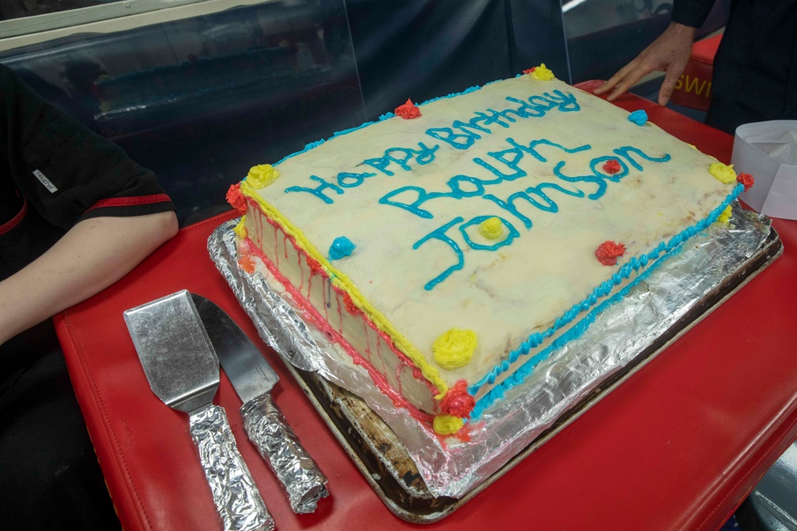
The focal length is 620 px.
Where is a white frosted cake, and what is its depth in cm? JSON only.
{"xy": [475, 232], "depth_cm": 64.7}
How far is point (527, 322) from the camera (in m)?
0.58
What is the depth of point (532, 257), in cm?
63.0
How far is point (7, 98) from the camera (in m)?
0.69
